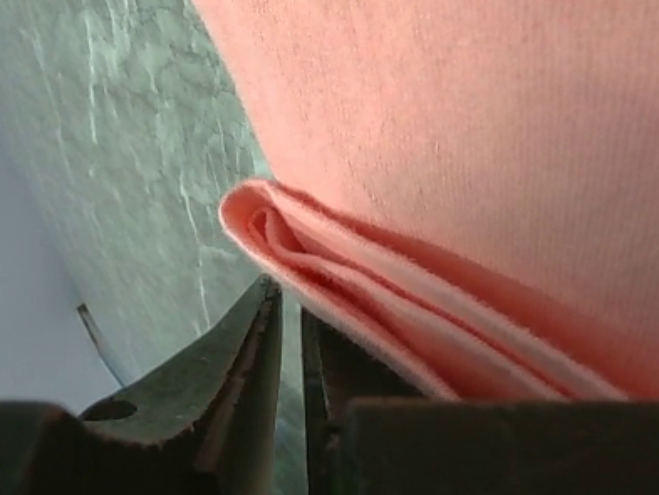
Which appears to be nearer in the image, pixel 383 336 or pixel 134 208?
pixel 383 336

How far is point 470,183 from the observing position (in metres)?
0.090

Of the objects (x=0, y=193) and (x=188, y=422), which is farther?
(x=0, y=193)

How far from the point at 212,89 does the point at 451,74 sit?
0.240 feet

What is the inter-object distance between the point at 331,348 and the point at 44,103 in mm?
267

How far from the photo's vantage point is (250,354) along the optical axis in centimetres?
10.0

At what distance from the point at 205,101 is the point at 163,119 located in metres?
0.036

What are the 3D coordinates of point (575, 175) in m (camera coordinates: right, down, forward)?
(0.028, -0.008, 0.076)

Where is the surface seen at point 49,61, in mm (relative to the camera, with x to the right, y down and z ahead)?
(-114, -75, 259)

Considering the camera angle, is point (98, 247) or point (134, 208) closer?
point (134, 208)

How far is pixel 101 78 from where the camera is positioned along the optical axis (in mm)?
208

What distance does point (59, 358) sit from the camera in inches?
29.43

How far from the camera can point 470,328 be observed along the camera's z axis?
0.292 ft

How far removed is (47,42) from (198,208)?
10.8cm

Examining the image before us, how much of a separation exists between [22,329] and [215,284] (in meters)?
0.561

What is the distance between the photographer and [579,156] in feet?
0.243

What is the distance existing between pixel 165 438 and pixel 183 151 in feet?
0.425

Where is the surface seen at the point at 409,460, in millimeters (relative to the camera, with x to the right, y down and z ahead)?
(4, 11, 36)

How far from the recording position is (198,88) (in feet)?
0.487

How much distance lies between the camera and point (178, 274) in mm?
261

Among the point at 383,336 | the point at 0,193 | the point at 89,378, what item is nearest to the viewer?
the point at 383,336

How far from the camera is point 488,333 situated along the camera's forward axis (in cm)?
8.7

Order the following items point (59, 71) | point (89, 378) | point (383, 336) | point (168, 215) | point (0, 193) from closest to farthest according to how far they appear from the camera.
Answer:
point (383, 336) < point (168, 215) < point (59, 71) < point (0, 193) < point (89, 378)
